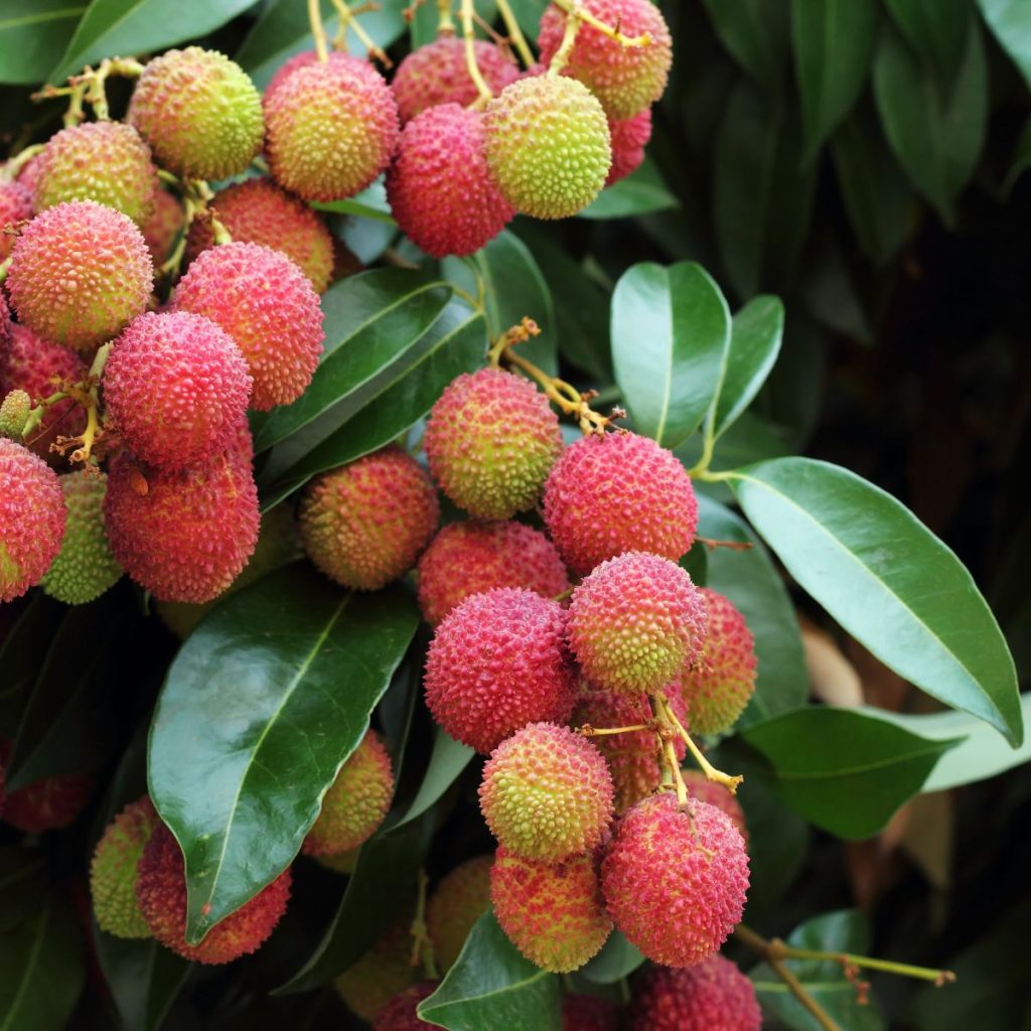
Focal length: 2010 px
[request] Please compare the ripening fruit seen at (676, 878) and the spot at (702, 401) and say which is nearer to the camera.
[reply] the ripening fruit seen at (676, 878)
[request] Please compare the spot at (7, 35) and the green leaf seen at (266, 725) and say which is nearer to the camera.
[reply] the green leaf seen at (266, 725)
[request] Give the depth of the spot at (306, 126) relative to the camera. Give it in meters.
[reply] 0.446 meters
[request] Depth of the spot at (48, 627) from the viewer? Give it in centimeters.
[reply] 46.5 centimeters
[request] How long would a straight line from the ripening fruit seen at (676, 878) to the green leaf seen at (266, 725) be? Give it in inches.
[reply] 3.7 inches
